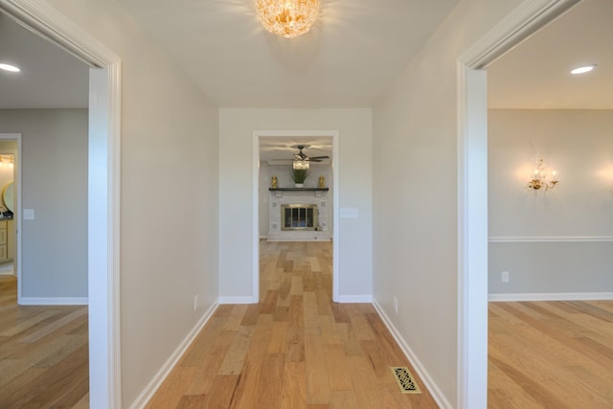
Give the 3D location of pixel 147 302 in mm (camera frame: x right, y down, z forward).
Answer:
(-1036, 638, 1831)

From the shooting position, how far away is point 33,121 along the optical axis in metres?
3.43

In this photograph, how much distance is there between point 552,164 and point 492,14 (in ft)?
10.5

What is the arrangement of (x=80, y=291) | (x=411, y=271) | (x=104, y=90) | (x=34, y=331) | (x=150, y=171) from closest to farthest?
(x=104, y=90) < (x=150, y=171) < (x=411, y=271) < (x=34, y=331) < (x=80, y=291)

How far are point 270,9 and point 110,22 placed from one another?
86 centimetres

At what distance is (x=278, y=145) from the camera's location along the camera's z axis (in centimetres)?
627

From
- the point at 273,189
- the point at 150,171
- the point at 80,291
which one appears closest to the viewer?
the point at 150,171

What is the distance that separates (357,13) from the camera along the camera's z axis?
164cm

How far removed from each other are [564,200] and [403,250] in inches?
107

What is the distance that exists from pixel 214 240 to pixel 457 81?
2.79m

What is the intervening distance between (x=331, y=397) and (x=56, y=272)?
3648 mm

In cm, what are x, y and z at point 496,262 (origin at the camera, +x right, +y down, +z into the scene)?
(241, 74, 355)

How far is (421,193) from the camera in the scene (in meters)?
2.03

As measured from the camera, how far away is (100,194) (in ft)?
4.70

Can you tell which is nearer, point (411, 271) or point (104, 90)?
point (104, 90)

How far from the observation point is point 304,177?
9023 millimetres

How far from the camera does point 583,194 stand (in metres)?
3.53

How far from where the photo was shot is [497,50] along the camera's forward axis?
127cm

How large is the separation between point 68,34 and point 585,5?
2.67 meters

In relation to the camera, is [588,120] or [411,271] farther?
[588,120]

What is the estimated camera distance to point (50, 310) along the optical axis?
3.28 metres

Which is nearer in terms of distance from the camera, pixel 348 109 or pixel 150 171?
pixel 150 171

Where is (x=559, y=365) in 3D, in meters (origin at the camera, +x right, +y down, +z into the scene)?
(1.97, 1.25, 2.18)
